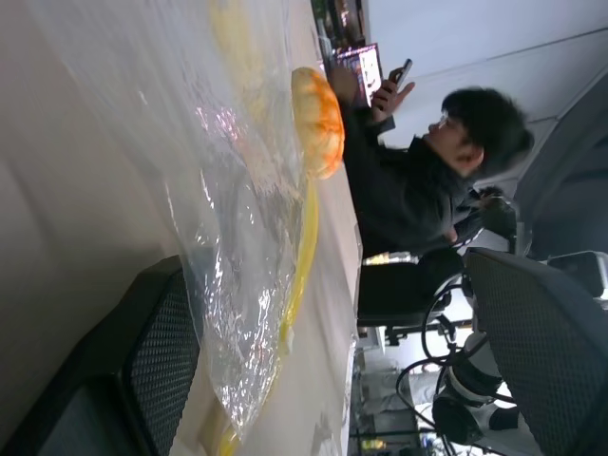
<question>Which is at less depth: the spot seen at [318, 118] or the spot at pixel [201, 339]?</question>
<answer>The spot at pixel [201, 339]</answer>
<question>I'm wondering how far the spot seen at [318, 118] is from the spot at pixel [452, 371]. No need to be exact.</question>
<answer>324 millimeters</answer>
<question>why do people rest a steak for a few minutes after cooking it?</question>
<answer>so it keeps more of its juices</answer>
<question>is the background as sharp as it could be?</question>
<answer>no, the background looks a bit soft and blurry.</answer>
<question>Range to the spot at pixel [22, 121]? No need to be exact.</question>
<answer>68 millimeters</answer>
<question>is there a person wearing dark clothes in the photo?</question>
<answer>yes, someone in a dark jacket is sitting in the background.</answer>
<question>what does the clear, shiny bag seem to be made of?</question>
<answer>thin transparent plastic</answer>
